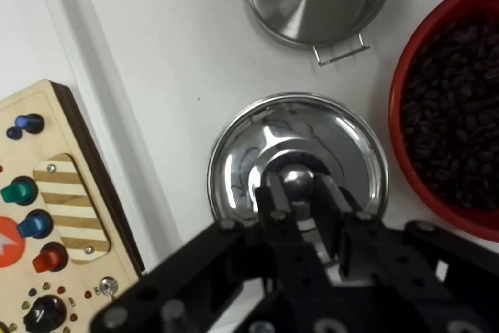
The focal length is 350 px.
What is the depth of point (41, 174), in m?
0.265
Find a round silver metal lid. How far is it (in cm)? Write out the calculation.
Position in the image: (296, 137)
Endpoints: (209, 162), (383, 151)
Size in pixels = √((383 − 209)² + (162 − 151)²) = 174 px
True size ≈ 9.2 cm
Distance from the camera = focal length × true size / size in pixels = 350 × 9.2 / 174 = 18.5 cm
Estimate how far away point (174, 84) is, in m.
0.281
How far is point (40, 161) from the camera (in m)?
0.268
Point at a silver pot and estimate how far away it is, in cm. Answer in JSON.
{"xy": [311, 17], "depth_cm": 26.5}
